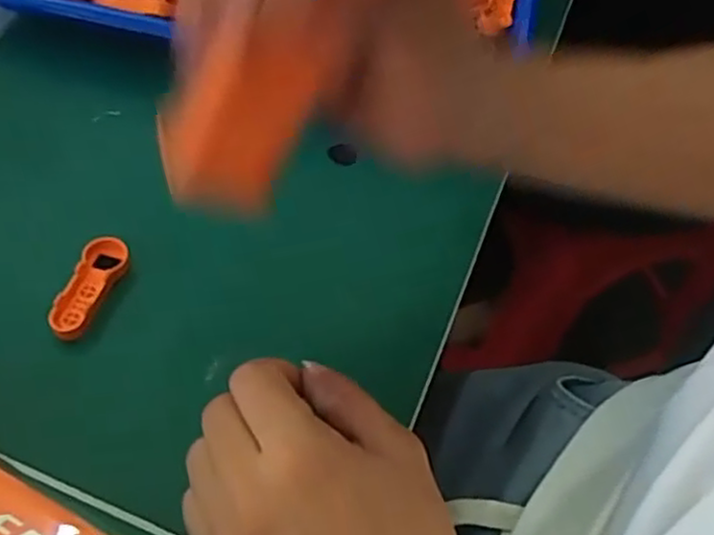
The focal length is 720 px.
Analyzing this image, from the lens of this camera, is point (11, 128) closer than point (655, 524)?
No

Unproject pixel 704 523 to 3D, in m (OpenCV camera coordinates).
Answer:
(0.109, 0.080, 0.225)

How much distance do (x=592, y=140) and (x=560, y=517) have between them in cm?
17.3

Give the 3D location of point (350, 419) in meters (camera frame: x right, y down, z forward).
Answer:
(-0.002, 0.055, 0.261)

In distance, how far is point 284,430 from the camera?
0.23 meters

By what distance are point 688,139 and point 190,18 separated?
7.57 inches

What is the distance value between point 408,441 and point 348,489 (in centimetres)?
3.4

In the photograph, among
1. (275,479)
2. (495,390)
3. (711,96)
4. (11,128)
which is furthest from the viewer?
(495,390)

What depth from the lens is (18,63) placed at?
40.3 cm

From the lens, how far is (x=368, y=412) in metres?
0.26

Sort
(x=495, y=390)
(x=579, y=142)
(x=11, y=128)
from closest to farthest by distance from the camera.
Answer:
(x=579, y=142), (x=11, y=128), (x=495, y=390)

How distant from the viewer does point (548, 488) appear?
0.35 meters

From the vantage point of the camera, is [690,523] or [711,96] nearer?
[690,523]

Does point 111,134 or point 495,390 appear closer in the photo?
point 111,134

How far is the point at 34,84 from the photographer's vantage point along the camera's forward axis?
39.4 centimetres

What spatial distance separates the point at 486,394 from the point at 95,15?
311mm

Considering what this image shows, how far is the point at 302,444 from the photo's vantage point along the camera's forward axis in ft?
0.76

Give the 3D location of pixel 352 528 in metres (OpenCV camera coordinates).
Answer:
(-0.001, 0.082, 0.224)

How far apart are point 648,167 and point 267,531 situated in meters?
0.20

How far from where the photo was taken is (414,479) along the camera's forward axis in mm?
246

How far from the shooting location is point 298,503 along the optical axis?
0.727 ft

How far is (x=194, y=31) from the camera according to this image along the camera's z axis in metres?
0.21

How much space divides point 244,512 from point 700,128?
221 millimetres
